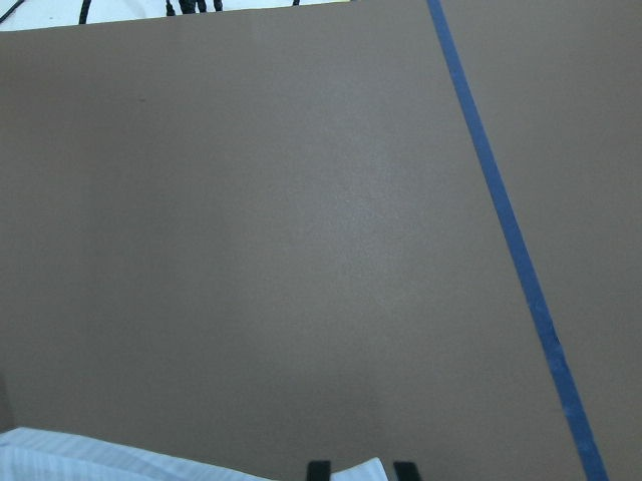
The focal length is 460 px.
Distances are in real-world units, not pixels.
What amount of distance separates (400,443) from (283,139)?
7.42 inches

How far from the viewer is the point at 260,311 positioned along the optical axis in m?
0.247

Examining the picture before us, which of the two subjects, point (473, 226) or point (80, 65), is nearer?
point (473, 226)

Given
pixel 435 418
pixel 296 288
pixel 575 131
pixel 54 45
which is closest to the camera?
pixel 435 418

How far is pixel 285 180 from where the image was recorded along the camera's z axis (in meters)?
0.283

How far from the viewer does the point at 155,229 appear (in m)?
0.267

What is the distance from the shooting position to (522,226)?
271 millimetres

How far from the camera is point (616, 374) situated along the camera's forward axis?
0.768 ft

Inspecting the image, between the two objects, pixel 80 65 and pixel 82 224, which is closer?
pixel 82 224

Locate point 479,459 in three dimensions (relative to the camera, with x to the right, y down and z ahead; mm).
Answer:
(74, 103, 216)

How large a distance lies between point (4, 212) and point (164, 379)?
142 millimetres

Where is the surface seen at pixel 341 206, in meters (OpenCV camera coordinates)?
(0.011, -0.019, 0.275)

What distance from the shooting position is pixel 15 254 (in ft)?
0.849

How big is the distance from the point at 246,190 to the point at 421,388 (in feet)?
0.488

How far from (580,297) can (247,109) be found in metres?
0.230

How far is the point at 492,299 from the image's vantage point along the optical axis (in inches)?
9.88

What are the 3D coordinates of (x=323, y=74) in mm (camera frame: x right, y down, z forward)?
(1, -114, 322)

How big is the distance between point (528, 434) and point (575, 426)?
2.4 centimetres

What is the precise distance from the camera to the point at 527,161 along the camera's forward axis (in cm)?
29.2

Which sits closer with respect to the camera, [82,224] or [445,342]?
[445,342]

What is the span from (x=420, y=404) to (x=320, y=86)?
0.212m

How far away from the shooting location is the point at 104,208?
10.74 inches

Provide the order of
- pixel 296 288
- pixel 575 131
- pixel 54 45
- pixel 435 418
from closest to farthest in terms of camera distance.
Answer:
1. pixel 435 418
2. pixel 296 288
3. pixel 575 131
4. pixel 54 45
